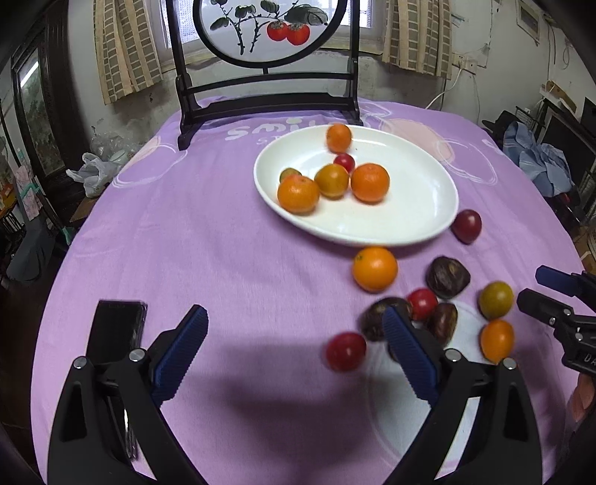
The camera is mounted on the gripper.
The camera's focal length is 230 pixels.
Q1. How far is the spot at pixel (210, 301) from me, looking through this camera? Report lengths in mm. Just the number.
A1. 188

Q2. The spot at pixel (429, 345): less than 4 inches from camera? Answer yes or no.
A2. Yes.

